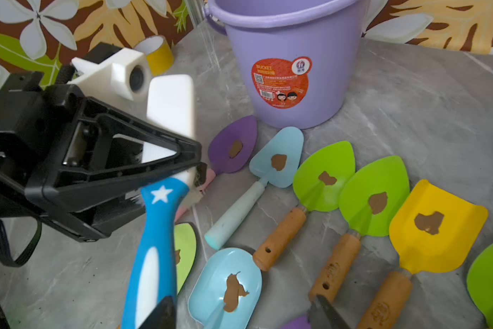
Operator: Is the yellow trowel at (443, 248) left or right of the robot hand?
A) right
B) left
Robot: A)
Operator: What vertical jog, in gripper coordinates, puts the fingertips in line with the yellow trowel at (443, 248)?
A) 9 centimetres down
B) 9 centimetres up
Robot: A)
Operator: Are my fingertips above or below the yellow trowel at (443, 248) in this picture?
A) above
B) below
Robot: B)
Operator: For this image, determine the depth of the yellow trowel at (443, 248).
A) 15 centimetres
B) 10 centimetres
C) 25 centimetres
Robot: C)
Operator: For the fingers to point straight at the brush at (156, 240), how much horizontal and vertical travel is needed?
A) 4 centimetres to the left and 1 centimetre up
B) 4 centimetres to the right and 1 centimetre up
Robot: A)
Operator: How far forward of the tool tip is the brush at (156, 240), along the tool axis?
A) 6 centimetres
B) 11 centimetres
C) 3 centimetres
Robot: C)
